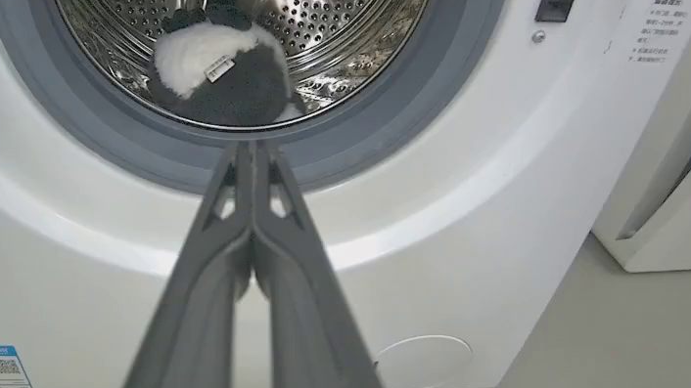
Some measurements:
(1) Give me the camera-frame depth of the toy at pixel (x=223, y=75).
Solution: About 0.432 meters.
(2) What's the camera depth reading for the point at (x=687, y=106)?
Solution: About 0.701 meters.
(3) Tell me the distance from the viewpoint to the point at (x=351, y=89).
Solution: About 0.439 meters.
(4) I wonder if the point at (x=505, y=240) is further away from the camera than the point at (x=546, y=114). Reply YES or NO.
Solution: YES.
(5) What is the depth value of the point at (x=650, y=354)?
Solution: About 0.757 meters.
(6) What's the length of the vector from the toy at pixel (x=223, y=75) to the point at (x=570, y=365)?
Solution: About 0.599 meters.
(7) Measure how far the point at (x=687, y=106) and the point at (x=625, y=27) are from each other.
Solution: About 0.450 meters.
